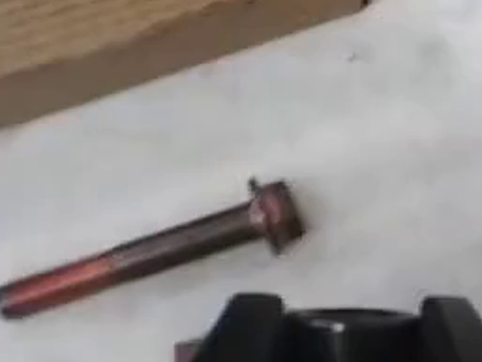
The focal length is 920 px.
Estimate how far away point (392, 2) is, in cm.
25.9
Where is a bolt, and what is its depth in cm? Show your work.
Location: (269, 218)
Endpoints: (18, 279), (296, 208)
Size in pixels = sqrt((296 - 18)^2 + (279 - 208)^2) = 287 px
Actual size: about 6.9 cm
Depth = focal length * actual size / size in pixels = 920 * 6.9 / 287 = 22.1 cm
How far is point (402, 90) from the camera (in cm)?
25.0
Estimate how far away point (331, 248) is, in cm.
23.5
